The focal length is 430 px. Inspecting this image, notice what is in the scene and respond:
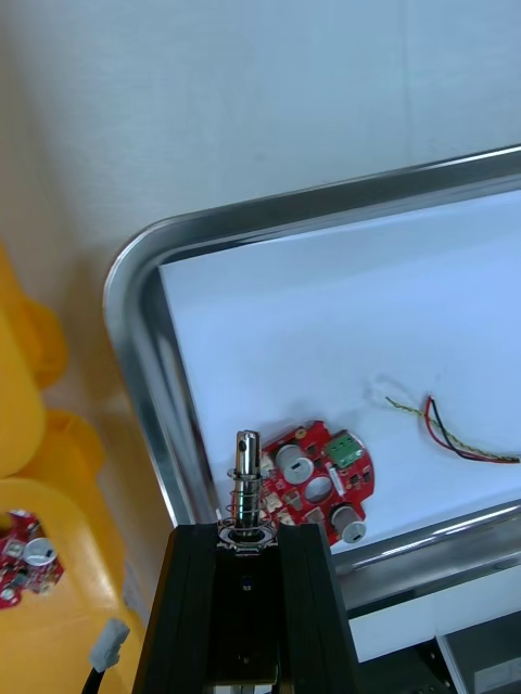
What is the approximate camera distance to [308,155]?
198 millimetres

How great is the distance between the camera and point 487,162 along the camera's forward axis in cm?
18.3

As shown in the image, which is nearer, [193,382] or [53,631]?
[193,382]

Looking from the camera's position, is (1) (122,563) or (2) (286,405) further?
(2) (286,405)

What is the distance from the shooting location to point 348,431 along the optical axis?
0.250 meters

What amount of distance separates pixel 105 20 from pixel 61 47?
2.1 cm

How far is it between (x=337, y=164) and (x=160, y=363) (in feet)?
0.416

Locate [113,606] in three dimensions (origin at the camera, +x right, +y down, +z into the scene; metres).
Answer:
(-0.059, 0.116, 0.182)

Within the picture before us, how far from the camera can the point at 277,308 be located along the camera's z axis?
218mm

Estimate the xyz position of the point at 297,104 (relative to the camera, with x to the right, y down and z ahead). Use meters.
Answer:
(0.021, -0.104, 0.190)

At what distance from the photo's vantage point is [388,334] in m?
0.234

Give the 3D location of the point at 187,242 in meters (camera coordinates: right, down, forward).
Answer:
(-0.025, -0.038, 0.173)

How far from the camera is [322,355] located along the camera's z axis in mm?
231

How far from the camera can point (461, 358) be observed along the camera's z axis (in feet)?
0.812

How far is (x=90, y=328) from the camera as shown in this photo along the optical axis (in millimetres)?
208

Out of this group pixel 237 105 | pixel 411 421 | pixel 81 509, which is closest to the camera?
pixel 81 509

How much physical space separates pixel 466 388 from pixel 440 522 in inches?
4.01

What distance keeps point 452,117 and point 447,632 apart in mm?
379

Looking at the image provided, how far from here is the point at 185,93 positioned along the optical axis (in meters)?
0.181

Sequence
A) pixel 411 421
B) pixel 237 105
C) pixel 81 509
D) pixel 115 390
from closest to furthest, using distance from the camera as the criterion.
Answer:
1. pixel 81 509
2. pixel 237 105
3. pixel 115 390
4. pixel 411 421

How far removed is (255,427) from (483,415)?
0.476 ft

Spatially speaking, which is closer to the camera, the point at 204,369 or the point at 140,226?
the point at 140,226

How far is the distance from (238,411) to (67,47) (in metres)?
0.182
